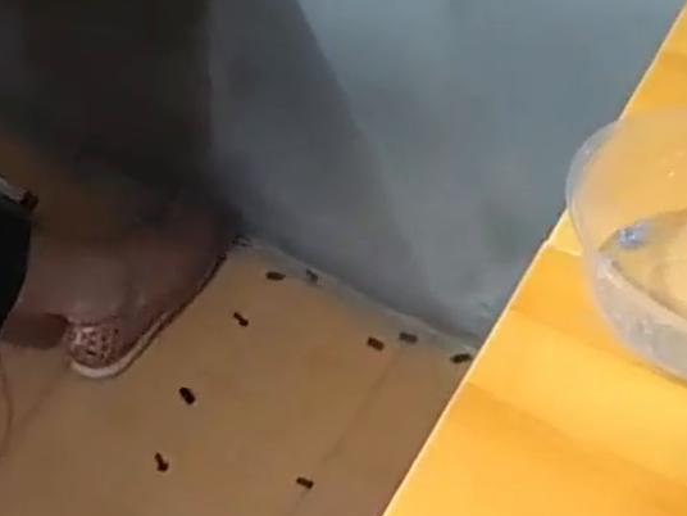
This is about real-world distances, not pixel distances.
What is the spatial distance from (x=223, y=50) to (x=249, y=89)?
4.9 centimetres

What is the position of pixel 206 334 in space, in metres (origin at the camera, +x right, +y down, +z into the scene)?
(-0.143, 0.079, 1.016)

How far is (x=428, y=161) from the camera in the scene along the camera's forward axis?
0.87 metres

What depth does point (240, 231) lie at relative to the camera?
109.3 cm

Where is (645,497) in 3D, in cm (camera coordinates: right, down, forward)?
(11.4, 8.9, 36.4)

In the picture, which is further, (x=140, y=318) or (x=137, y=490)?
(x=140, y=318)

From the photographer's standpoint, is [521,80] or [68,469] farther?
[68,469]

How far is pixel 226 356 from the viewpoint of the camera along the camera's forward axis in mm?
999

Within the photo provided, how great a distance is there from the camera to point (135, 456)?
908 mm

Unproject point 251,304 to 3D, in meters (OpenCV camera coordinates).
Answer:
(-0.100, 0.050, 1.048)

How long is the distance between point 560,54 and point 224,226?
18.80 inches

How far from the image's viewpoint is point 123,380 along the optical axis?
969 millimetres

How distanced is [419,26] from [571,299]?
40.4 cm

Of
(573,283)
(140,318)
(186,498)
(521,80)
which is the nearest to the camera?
(573,283)

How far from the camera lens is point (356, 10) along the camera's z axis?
0.80m

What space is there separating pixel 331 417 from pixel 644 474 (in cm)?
60.3

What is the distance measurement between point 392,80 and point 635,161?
0.38m

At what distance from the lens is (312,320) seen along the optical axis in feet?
3.41

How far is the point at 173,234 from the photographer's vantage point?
102.9cm

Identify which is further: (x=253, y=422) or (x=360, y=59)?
(x=253, y=422)

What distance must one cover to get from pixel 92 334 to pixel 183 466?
0.16m

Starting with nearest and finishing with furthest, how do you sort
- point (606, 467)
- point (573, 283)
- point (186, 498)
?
point (606, 467) → point (573, 283) → point (186, 498)

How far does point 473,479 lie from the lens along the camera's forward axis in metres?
0.36
